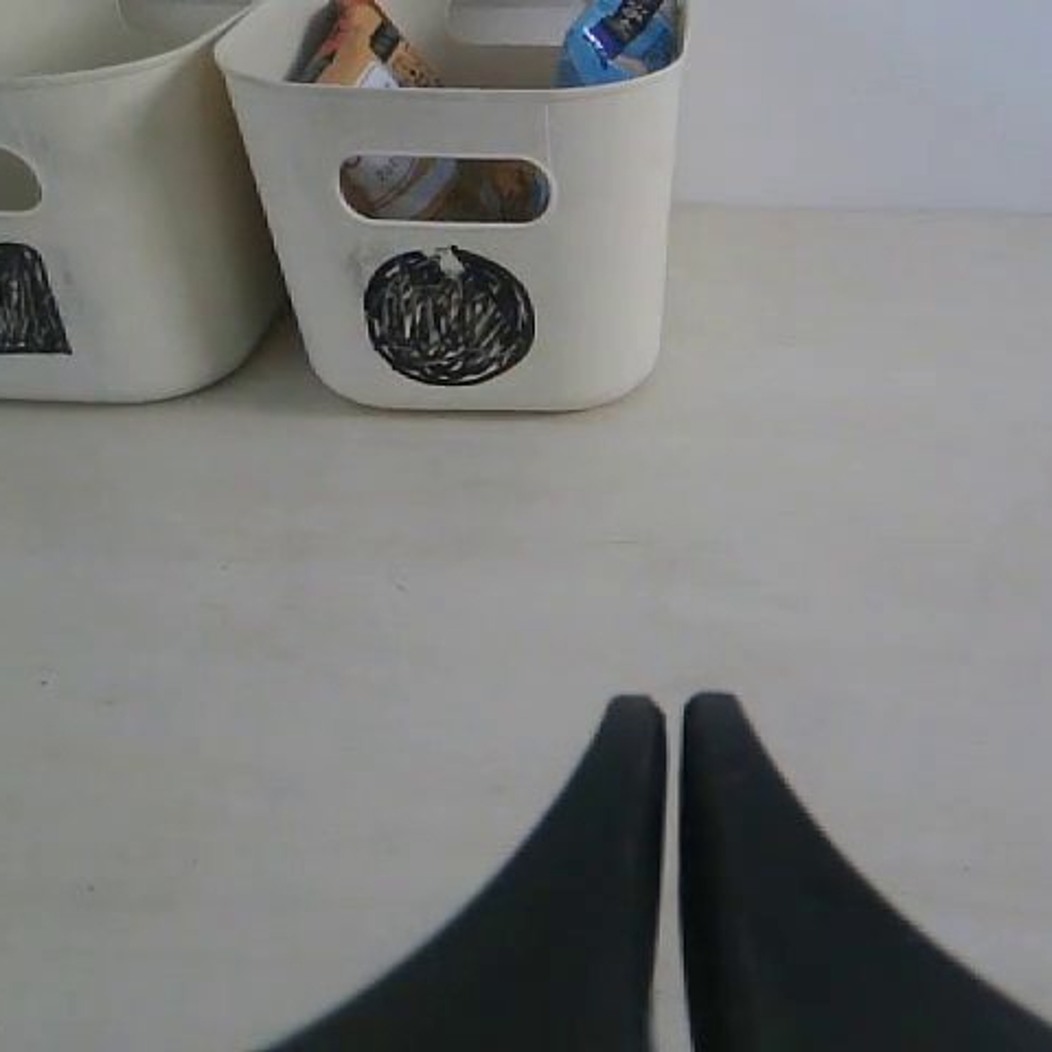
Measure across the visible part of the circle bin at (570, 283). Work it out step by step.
Actual size ~ 15.6 cm
Edges: (266, 206), (669, 206)
Size in the image = 669 - 266 = 403 px
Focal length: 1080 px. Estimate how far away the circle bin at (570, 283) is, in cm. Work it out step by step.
Depth = focal length * actual size / size in the image = 1080 * 15.6 / 403 = 41.8 cm
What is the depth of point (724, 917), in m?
0.07
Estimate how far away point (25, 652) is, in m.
0.36
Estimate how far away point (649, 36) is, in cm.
48.6
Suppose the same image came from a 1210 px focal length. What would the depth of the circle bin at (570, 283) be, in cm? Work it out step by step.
Depth = focal length * actual size / size in the image = 1210 * 15.6 / 403 = 46.8 cm
